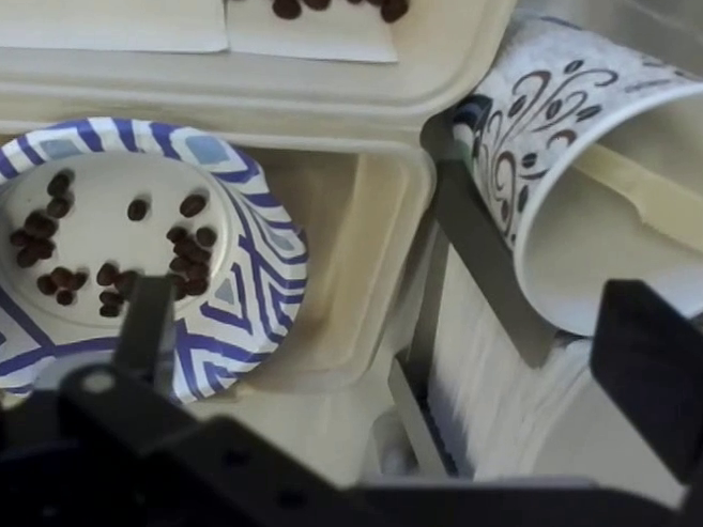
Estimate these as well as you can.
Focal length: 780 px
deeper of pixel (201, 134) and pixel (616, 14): pixel (616, 14)
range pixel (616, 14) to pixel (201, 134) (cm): 18
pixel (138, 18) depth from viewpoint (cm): 27
